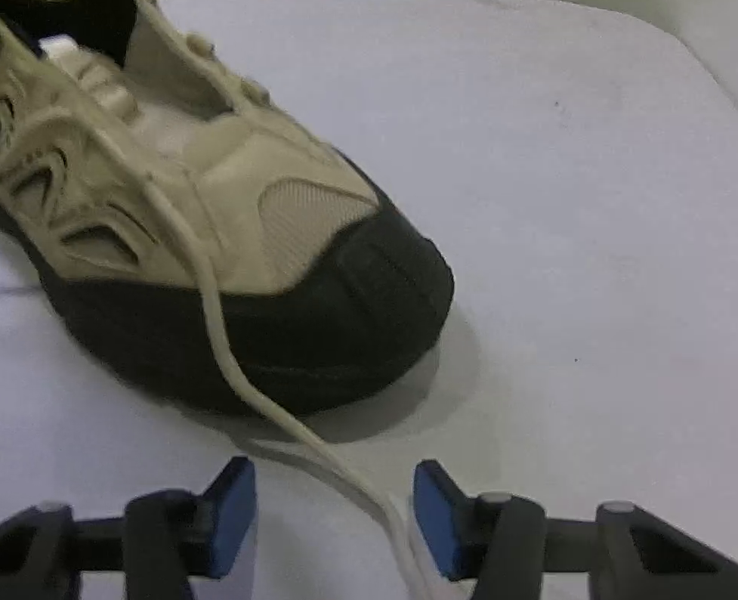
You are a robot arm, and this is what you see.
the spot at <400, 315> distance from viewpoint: 16 cm
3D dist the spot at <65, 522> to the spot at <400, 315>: 10 cm
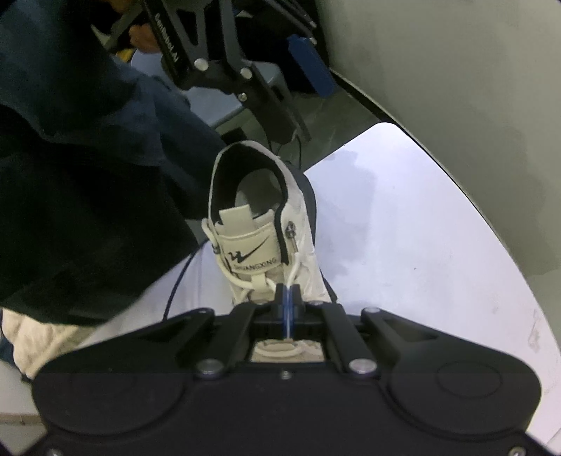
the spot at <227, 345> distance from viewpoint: 7 cm
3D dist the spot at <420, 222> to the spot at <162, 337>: 26 cm
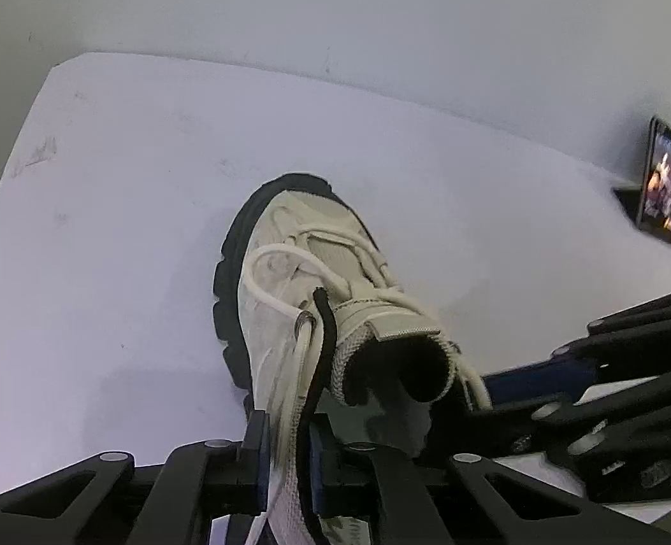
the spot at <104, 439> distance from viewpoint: 19 cm
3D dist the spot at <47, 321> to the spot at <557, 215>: 50 cm
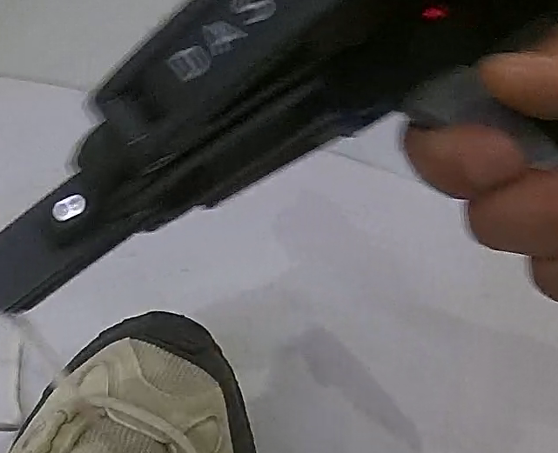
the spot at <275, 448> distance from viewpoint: 28 cm
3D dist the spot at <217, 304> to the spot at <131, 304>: 4 cm
